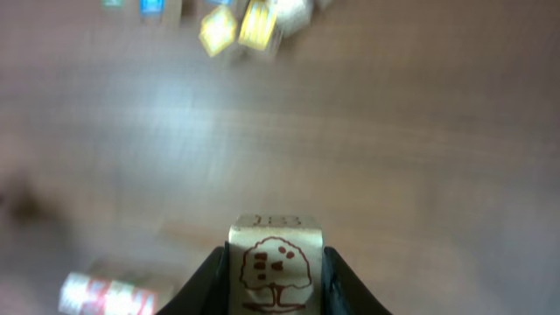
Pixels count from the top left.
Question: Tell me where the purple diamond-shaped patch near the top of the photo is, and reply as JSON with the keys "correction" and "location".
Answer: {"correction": "the diamond-shaped patch is yellow, not purple", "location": "near the top, left of centre"}

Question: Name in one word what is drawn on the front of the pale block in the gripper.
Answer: Tree

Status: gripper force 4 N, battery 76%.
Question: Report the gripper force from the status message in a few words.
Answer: Gripper force is 4 N.

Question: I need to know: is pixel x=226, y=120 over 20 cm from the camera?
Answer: yes

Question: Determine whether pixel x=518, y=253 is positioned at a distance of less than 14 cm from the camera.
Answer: no

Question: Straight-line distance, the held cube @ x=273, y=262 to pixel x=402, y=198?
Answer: 20.6 cm

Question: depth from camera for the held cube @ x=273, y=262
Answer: 8.8 cm

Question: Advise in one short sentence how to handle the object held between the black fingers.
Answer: Keep a steady, gentle grip on its sides and lower it slowly before letting go.

